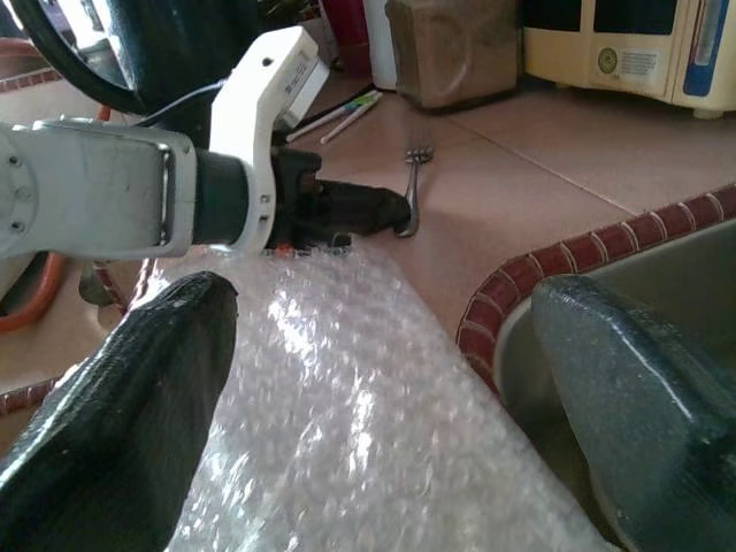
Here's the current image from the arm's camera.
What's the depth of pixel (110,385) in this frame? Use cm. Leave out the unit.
6.1
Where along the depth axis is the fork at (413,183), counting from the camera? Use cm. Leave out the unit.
36.4
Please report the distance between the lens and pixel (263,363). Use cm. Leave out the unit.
18.0
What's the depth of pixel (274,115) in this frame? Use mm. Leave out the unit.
226
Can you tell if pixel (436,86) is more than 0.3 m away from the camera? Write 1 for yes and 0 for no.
1
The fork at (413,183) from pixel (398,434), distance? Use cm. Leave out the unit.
25.5
